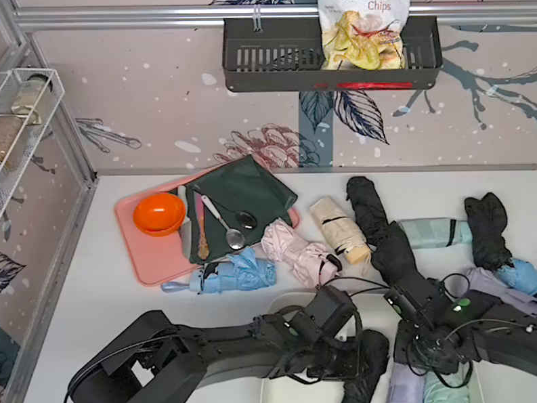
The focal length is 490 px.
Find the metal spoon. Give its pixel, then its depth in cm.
(235, 238), 110.0 cm
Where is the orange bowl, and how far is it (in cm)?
(157, 215), 109.0 cm
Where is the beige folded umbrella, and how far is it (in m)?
(336, 228), 1.067 m
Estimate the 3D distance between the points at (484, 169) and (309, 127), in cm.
46.3
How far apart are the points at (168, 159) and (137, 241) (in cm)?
26.2
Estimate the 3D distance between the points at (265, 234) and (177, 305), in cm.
23.0
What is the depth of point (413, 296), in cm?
68.9
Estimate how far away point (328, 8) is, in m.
0.868
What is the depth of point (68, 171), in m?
1.214
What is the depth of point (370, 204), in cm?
110.8
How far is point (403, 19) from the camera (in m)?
0.867
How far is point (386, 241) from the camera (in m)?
1.040
